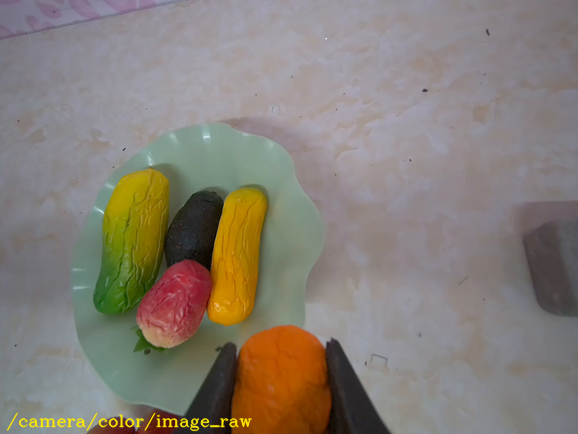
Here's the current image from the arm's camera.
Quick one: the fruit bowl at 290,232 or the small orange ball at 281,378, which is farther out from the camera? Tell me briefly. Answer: The fruit bowl, I'd say.
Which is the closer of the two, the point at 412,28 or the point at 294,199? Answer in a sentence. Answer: I'd say the point at 294,199.
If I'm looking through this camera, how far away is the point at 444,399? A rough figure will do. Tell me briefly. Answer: Roughly 20 centimeters from the viewpoint.
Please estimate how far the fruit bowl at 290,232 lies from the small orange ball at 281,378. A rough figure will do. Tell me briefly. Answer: Best guess: 14 centimeters.
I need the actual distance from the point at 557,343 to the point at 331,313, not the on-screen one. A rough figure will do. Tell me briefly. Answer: Approximately 17 centimeters.
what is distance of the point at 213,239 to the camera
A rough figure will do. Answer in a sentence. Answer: I'd estimate 23 centimeters.
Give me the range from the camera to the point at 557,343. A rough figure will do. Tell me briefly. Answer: About 20 centimeters.
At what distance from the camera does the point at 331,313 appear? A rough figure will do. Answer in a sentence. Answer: I'd estimate 23 centimeters.
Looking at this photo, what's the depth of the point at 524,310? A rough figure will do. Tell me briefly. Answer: 21 centimeters from the camera.
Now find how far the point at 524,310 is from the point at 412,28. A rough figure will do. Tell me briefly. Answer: Approximately 30 centimeters.
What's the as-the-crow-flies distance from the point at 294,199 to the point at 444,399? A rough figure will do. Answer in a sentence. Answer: That's roughly 19 centimeters.
